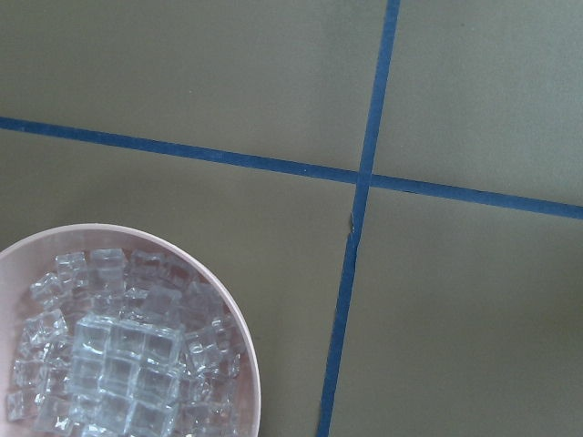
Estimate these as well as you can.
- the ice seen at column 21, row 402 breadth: 2.0 centimeters.
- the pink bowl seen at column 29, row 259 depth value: 27.2 centimeters.
